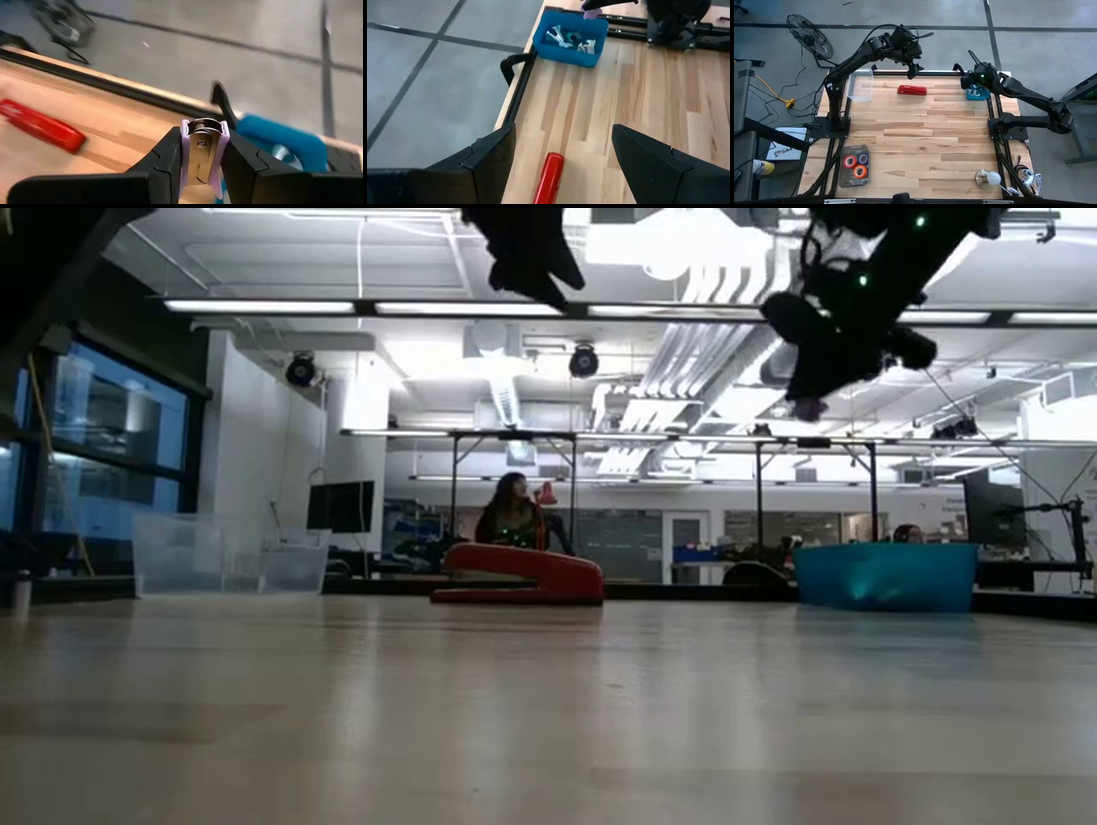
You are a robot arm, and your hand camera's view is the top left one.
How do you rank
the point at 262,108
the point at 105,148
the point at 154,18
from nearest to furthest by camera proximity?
the point at 105,148 → the point at 262,108 → the point at 154,18

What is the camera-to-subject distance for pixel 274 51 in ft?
5.59

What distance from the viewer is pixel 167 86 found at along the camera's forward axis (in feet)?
4.96

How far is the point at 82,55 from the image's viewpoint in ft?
5.72

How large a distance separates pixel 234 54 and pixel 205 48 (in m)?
0.28

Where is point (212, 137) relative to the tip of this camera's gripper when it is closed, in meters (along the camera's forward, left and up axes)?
(-0.023, -0.002, 0.002)

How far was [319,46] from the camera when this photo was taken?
1711 millimetres

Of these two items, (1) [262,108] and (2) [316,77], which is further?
(2) [316,77]

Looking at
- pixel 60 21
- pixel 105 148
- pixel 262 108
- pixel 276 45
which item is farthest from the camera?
pixel 276 45

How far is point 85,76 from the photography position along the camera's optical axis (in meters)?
0.42

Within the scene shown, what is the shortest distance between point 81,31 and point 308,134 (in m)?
1.97

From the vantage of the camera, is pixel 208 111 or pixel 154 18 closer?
pixel 208 111

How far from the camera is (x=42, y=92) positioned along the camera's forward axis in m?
0.41

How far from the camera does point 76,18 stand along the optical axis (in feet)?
5.36

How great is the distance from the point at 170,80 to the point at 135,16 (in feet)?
3.54

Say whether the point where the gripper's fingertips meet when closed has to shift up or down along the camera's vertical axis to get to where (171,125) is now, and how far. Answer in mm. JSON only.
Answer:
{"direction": "down", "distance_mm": 28}

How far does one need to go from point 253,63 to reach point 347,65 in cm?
79.6

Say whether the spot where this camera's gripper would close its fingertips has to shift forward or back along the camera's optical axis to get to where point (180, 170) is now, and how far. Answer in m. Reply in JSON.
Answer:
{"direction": "back", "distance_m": 0.023}

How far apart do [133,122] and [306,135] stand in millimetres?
300

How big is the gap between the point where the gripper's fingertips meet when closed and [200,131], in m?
0.02

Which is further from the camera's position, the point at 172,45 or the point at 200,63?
the point at 172,45

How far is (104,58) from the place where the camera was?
171.1 cm

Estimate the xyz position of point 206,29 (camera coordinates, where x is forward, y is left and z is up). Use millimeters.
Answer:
(1924, -225, 773)

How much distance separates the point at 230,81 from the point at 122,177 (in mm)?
1547

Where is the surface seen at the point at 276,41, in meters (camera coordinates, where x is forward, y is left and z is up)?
(1.780, -0.898, 0.596)

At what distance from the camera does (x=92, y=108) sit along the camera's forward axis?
1.260 ft

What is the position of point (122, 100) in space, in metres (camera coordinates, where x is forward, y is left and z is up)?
(0.394, 0.133, 0.004)
